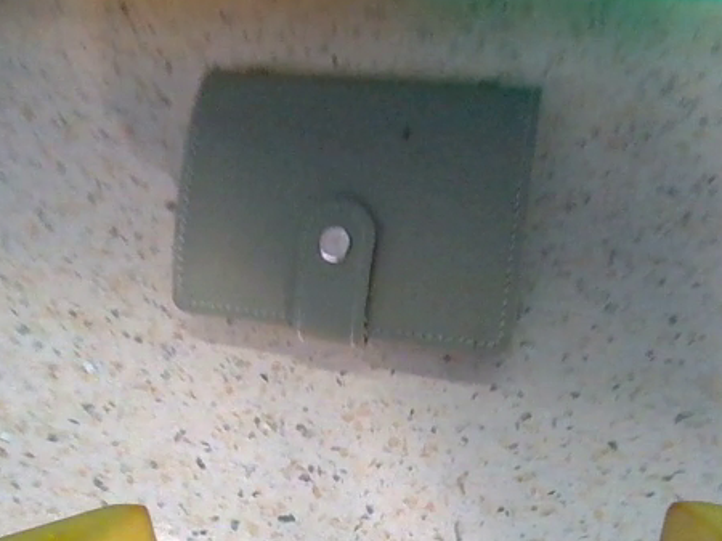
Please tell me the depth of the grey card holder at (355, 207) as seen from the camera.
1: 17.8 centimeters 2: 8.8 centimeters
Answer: 1
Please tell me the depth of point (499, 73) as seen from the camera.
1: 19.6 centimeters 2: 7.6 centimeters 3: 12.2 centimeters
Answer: 1
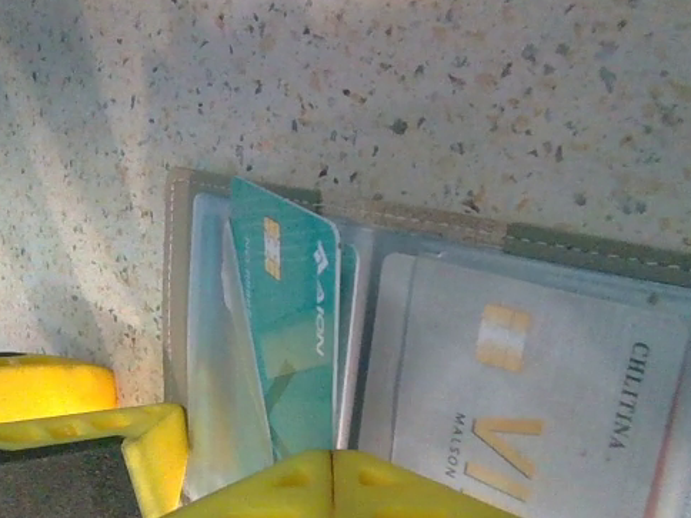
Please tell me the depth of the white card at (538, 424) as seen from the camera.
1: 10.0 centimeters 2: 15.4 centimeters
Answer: 1
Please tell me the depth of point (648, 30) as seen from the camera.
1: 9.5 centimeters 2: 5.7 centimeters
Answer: 1
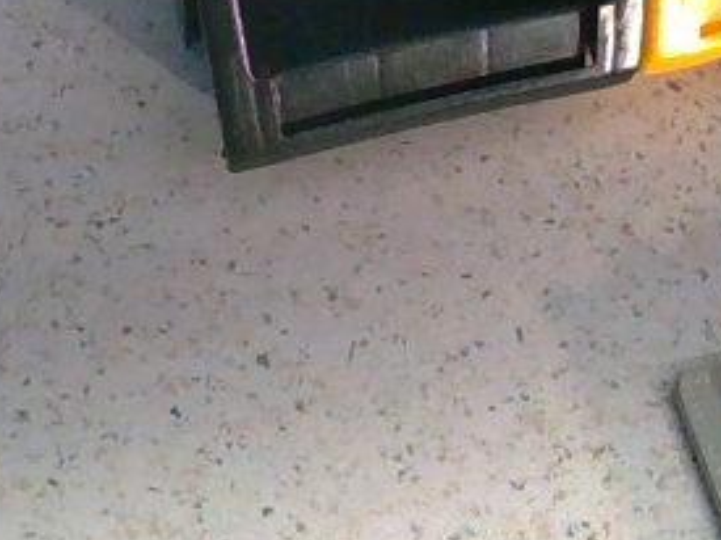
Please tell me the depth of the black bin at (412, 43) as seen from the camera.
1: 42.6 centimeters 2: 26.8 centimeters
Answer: 2
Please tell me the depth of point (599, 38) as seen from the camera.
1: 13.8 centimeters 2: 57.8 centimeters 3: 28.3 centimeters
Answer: 3
